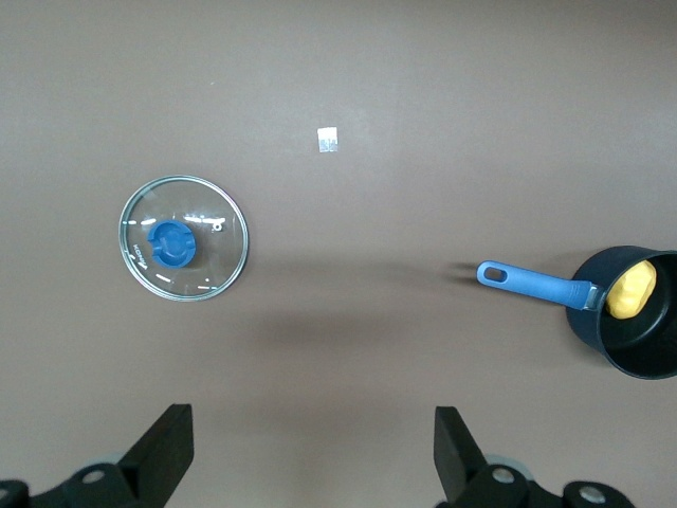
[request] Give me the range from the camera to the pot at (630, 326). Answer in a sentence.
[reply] The range from the camera to the pot at (630, 326) is 58.9 centimeters.
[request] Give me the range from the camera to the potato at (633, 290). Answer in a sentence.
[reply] The range from the camera to the potato at (633, 290) is 53.2 centimeters.
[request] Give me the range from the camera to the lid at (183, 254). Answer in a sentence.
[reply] The range from the camera to the lid at (183, 254) is 51.4 centimeters.
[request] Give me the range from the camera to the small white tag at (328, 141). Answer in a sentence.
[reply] The range from the camera to the small white tag at (328, 141) is 54.0 centimeters.
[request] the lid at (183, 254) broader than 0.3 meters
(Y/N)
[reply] N
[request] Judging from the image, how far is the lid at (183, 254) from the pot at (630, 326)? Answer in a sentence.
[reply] The lid at (183, 254) and the pot at (630, 326) sit about 63.1 centimeters from each other.
